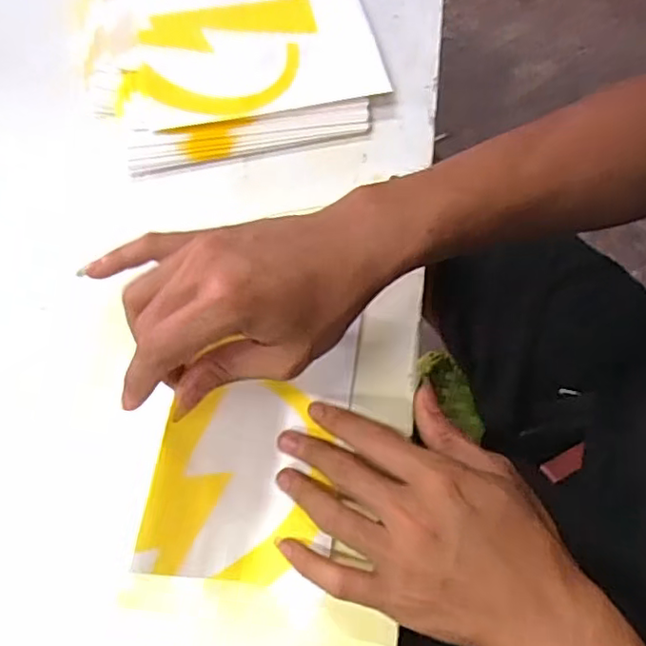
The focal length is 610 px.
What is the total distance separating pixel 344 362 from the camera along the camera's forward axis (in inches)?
14.64

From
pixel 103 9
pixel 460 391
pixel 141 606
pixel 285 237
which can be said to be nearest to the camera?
pixel 285 237

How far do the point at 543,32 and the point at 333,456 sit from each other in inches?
58.13

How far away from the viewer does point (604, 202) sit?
0.342 metres

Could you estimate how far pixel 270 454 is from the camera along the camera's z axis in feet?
1.161

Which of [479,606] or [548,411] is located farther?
[548,411]

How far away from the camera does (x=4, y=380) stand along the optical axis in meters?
0.370

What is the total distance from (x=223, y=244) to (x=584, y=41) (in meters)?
1.517

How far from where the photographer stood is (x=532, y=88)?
1.418m

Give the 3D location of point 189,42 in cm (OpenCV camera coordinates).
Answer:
(-10.1, -21.2, 45.0)

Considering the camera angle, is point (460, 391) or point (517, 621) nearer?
point (517, 621)

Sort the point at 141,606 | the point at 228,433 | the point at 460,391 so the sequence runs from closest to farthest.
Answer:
the point at 141,606 < the point at 228,433 < the point at 460,391

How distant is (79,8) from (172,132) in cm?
16.7

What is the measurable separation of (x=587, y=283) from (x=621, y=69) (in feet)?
4.129

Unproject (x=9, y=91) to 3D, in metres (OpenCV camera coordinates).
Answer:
(-0.237, -0.175, 0.451)

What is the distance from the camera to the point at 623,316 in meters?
0.481

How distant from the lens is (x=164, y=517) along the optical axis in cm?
30.0

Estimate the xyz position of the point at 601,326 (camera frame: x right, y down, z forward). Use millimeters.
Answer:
(220, 3, 480)

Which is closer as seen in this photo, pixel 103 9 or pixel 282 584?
pixel 282 584

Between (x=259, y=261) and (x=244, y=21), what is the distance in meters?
0.286

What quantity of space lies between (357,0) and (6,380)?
0.390 m

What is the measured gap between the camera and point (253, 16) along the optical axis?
0.461m

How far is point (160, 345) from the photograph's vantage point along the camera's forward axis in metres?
0.260
